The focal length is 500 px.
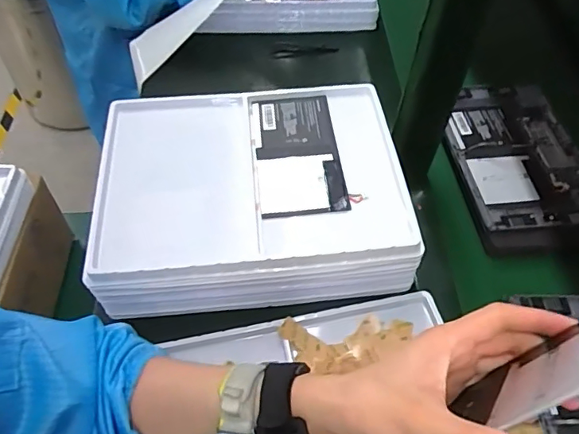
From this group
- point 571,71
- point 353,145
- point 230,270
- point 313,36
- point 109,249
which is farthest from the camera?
point 571,71

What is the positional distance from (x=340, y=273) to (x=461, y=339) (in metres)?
0.20

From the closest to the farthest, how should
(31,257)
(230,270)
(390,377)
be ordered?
(390,377) < (230,270) < (31,257)

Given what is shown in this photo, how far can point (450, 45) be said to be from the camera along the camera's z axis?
0.50 m

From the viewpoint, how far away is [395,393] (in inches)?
11.23

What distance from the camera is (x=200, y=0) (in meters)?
0.75

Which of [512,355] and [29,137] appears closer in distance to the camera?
[512,355]

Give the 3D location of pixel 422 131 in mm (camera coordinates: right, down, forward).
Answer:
(151, -97, 563)

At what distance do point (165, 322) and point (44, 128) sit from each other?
156.1cm

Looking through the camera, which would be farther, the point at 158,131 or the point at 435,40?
the point at 158,131

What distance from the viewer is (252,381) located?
342 mm

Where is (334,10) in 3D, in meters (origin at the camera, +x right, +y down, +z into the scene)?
(0.074, -0.339, 0.815)

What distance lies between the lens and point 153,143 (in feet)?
1.90

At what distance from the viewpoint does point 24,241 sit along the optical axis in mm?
702

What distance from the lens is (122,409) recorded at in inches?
14.50

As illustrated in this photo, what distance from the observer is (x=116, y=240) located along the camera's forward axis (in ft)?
1.73

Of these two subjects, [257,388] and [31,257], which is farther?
[31,257]

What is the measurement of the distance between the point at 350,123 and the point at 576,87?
0.69 meters

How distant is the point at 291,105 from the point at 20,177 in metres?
0.39

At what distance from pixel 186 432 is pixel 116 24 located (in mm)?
701

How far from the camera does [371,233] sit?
19.12 inches

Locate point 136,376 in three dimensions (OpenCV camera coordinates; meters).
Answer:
(-0.120, 0.125, 0.388)

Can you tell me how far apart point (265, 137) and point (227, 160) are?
5.3 cm
